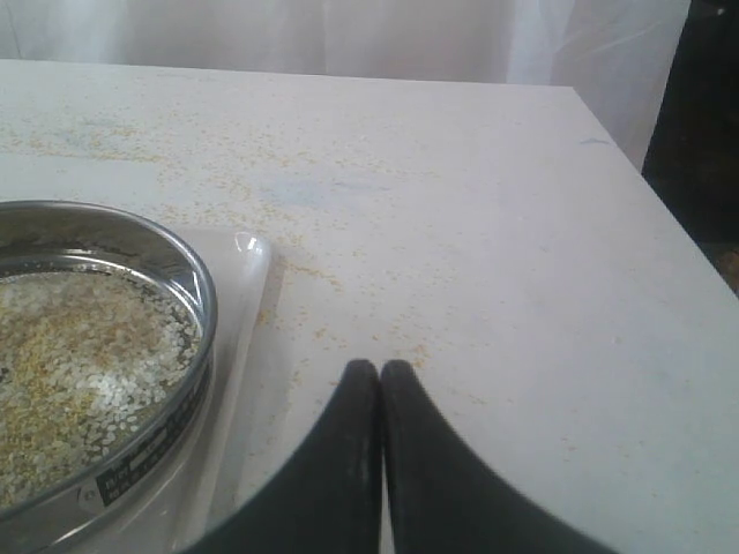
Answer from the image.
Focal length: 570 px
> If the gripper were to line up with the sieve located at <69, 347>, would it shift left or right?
Easy: left.
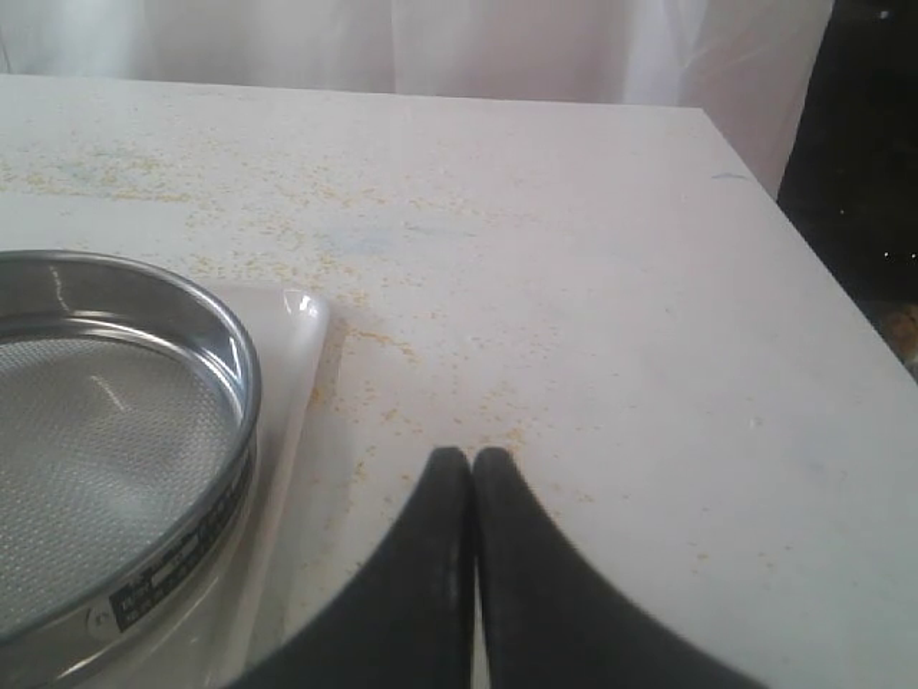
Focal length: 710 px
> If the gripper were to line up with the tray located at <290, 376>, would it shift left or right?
Easy: left.
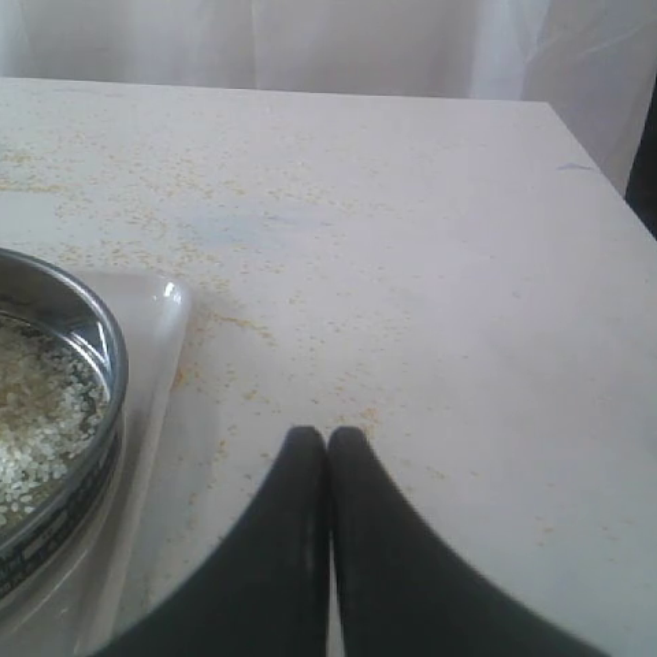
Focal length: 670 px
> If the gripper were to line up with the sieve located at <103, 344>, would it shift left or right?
Easy: left.
